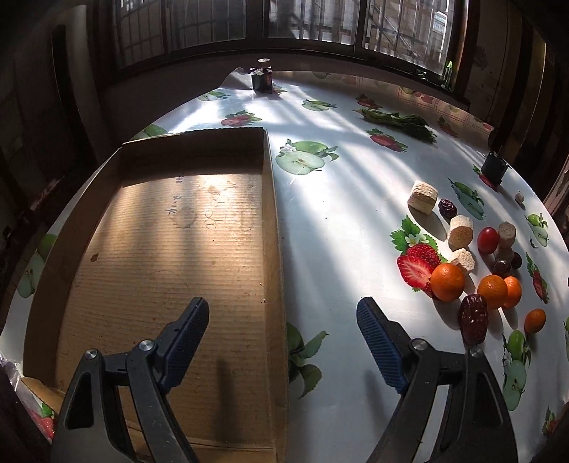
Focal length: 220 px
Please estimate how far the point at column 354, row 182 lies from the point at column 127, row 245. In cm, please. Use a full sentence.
In the real scene, the point at column 354, row 182 and the point at column 127, row 245 are separated by 24.6 cm, point to point.
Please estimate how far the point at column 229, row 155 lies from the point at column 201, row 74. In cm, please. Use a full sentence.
In the real scene, the point at column 229, row 155 and the point at column 201, row 74 are separated by 128.4 cm, point to point.
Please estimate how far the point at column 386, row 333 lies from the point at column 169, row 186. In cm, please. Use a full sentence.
In the real scene, the point at column 386, row 333 and the point at column 169, row 186 are separated by 23.7 cm, point to point.
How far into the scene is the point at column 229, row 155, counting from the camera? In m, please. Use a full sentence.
The depth of the point at column 229, row 155 is 0.252 m.
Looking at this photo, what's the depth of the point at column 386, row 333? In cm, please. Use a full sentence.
The z-distance from the camera to the point at column 386, row 333 is 7.7 cm.
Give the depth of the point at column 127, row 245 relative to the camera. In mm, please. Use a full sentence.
The point at column 127, row 245 has a depth from the camera of 163 mm.
